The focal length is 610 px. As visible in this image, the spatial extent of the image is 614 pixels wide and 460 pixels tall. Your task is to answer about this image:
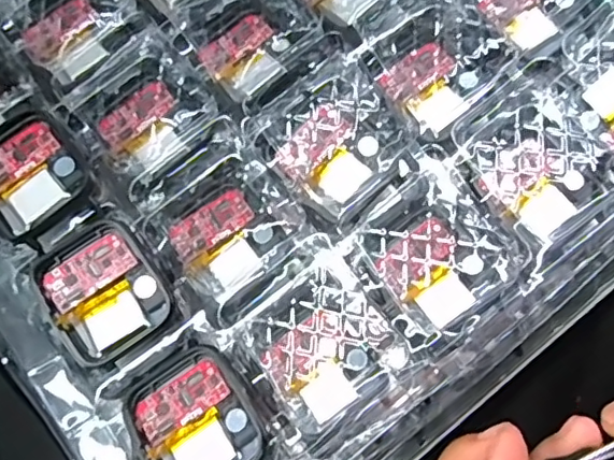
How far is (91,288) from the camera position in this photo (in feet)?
0.712

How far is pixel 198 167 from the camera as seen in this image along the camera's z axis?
0.747ft

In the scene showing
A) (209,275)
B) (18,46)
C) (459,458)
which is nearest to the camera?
(459,458)

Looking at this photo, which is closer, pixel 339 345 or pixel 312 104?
pixel 339 345

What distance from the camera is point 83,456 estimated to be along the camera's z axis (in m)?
0.213

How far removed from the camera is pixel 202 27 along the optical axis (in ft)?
0.780

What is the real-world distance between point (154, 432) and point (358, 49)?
0.150 m

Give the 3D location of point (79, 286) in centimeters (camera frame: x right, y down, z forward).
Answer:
(-7.7, 1.9, 21.7)

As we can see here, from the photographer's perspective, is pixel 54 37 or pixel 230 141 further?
pixel 54 37

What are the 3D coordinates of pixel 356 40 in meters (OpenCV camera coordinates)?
(0.019, -0.071, 0.224)

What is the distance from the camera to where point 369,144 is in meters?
0.224

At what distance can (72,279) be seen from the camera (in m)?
0.218

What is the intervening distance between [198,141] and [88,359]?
8.6 centimetres

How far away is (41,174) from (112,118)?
33 mm

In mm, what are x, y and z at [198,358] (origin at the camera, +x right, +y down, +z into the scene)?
(-36, 43, 209)

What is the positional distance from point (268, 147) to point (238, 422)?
0.096m

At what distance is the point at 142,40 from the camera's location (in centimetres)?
24.2

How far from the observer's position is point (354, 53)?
0.223 meters

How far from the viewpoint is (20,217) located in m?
0.223

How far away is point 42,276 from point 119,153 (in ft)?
0.178

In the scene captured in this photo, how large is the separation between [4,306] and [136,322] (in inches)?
1.88

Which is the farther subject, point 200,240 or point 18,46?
point 18,46

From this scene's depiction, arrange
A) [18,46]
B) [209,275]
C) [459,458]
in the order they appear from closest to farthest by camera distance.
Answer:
[459,458] < [209,275] < [18,46]
